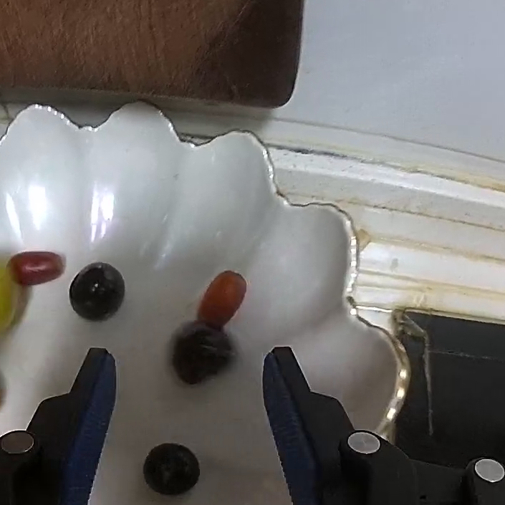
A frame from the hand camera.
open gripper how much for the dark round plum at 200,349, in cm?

about 2.9 cm

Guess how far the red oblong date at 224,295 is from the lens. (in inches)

about 7.9 in

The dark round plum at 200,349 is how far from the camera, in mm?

about 192 mm

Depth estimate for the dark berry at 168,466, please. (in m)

about 0.159 m

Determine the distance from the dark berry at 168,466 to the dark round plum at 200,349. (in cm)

about 5.4 cm

